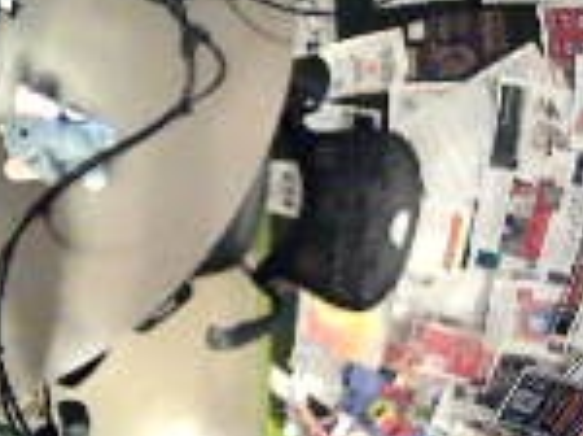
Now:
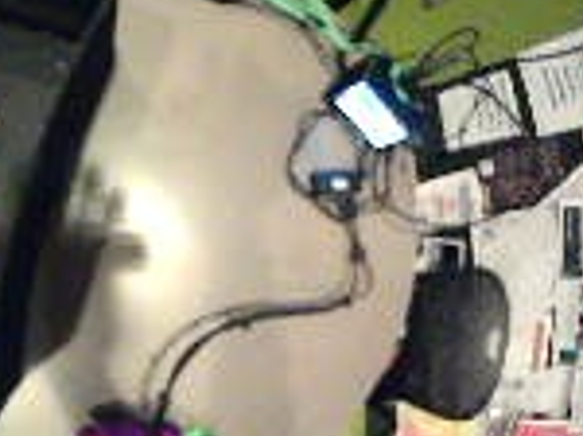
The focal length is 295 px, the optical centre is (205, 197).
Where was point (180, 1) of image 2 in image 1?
out of view
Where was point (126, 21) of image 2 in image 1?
out of view
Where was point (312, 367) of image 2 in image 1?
[110, 195]
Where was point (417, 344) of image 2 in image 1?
[309, 212]
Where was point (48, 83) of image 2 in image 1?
out of view
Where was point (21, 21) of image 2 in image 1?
out of view
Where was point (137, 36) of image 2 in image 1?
out of view
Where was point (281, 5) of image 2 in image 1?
out of view
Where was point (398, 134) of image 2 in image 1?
out of view
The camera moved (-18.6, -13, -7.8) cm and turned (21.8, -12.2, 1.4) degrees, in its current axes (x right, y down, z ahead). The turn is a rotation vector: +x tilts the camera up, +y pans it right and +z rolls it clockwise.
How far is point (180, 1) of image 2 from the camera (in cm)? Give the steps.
In image 1: out of view, so can't triangulate
Depth by eye ≈ 39.8 cm
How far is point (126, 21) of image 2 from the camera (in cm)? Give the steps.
In image 1: out of view, so can't triangulate
Depth by eye ≈ 36.6 cm
